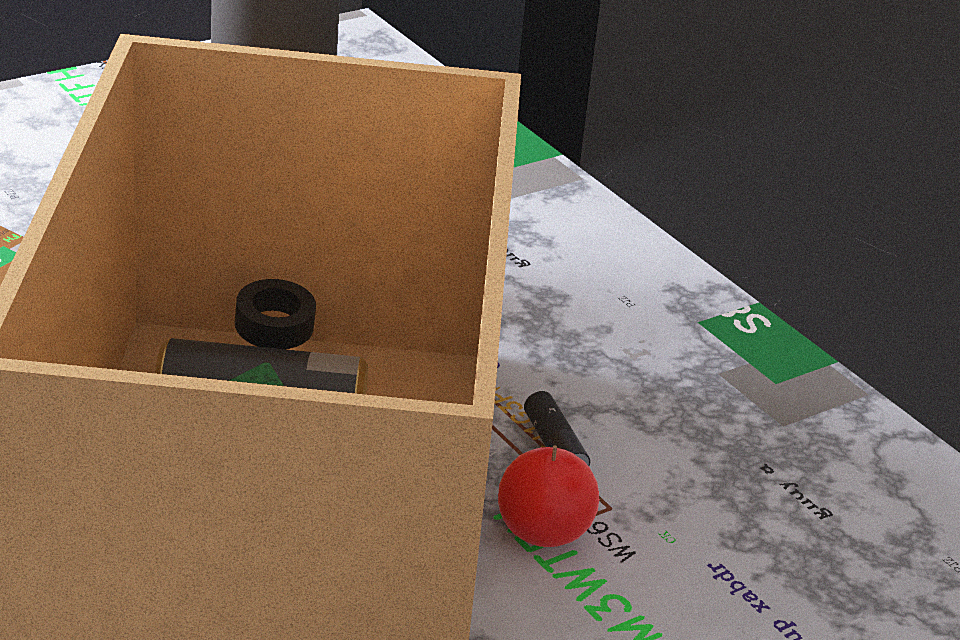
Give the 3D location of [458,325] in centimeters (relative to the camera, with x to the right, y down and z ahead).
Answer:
(-1.5, 0.4, 139.2)

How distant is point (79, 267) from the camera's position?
1.189 m

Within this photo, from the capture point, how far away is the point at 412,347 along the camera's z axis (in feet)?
4.607

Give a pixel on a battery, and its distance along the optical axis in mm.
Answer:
(553, 424), 1318 mm

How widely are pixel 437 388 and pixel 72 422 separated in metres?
0.415

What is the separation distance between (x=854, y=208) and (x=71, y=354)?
1.981 m

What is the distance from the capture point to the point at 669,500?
1293 mm

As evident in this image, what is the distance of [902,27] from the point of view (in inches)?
140.07

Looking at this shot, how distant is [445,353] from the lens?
1.405 m

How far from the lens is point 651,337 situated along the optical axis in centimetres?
145.1

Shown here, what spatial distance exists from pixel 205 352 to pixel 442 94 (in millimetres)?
226

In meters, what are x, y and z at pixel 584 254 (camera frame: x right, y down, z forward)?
(0.080, -0.050, 1.540)

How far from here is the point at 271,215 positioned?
135.2 cm

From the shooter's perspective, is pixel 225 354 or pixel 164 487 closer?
pixel 164 487

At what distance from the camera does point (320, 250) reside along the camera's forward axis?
136.5 cm

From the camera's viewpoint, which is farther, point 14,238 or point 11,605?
point 14,238

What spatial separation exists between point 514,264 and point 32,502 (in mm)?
576

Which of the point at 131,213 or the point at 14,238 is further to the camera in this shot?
the point at 14,238
